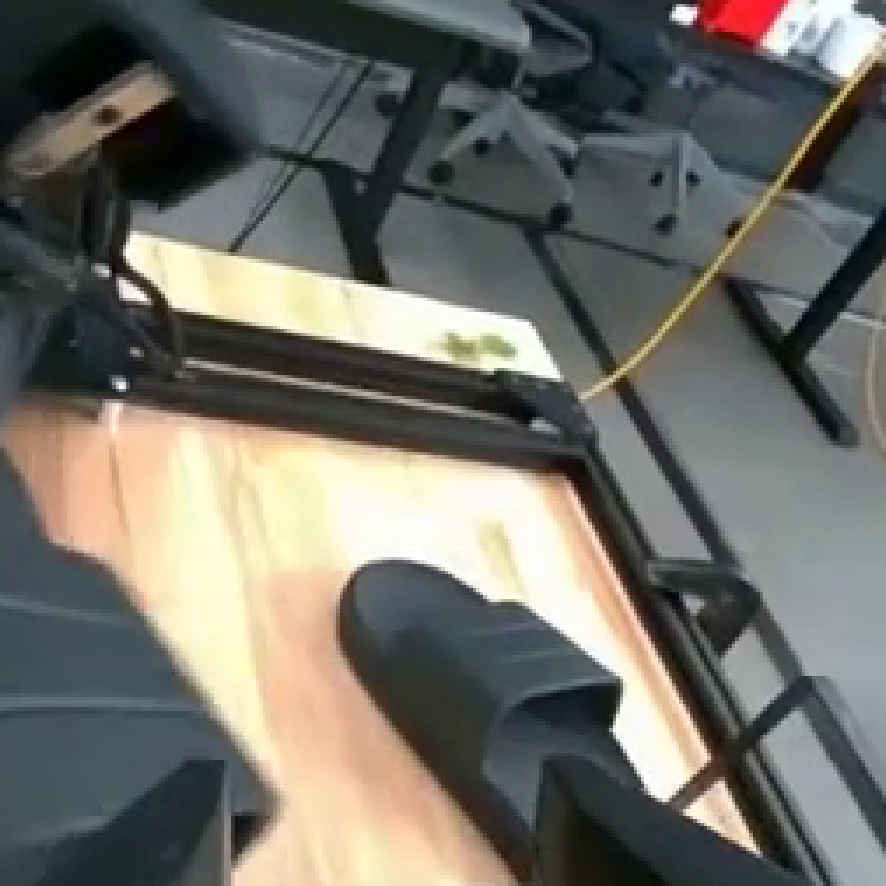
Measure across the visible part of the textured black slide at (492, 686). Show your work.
Actual size ≈ 8.5 cm
Edge pixels: (416, 748), (558, 634)
Apparent size = √((558 - 416)² + (748 - 634)²) = 182 px
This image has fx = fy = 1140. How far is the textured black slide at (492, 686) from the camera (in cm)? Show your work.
Distance from the camera = focal length · actual size / apparent size = 1140 · 8.5 / 182 = 53.2 cm
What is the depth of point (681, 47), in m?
2.229
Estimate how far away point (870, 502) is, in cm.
292.4
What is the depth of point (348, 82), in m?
3.409
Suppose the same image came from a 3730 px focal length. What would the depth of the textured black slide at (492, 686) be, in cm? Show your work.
Distance from the camera = focal length · actual size / apparent size = 3730 · 8.5 / 182 = 174.2 cm
